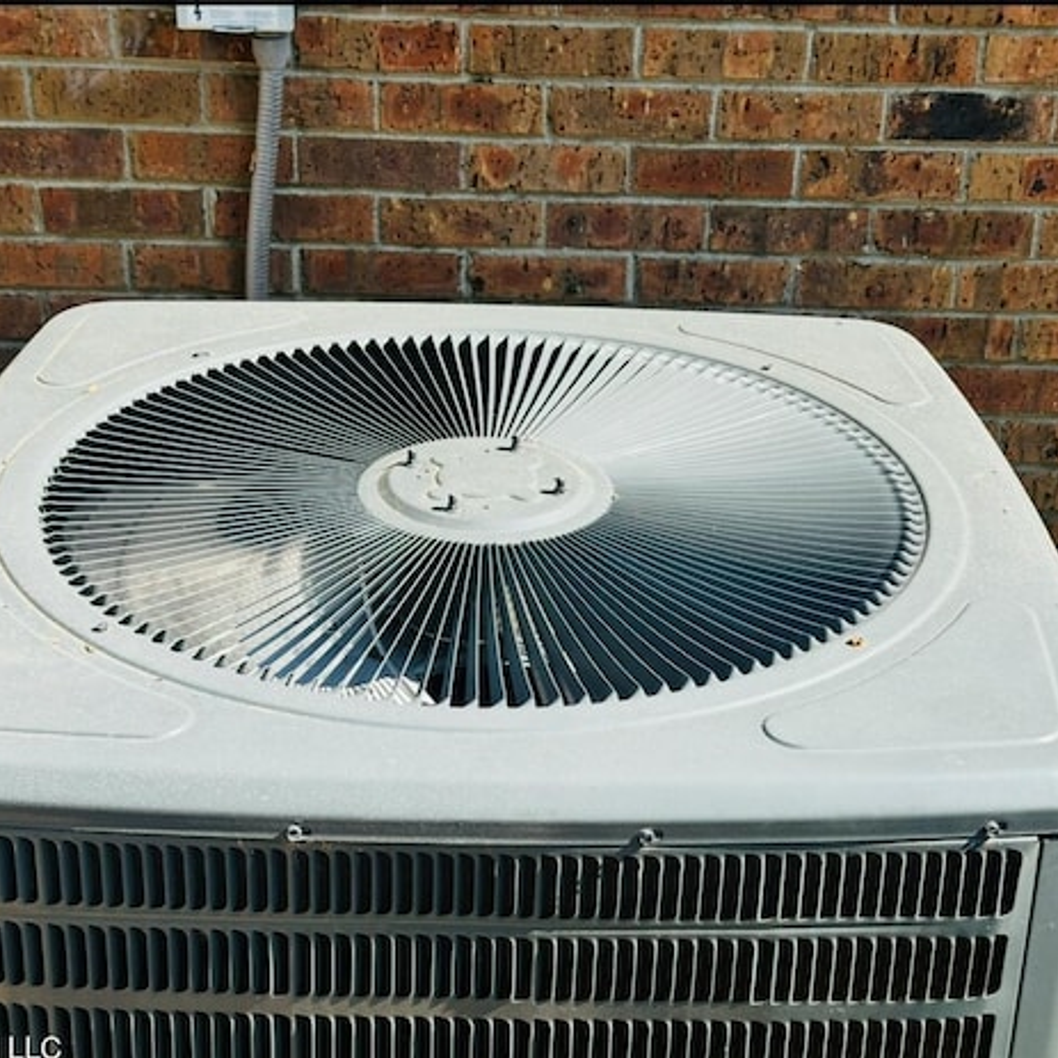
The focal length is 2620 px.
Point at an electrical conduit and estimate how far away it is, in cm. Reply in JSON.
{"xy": [266, 161], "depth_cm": 281.2}
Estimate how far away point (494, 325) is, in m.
2.499
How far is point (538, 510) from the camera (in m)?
2.164
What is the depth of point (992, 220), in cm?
293.9
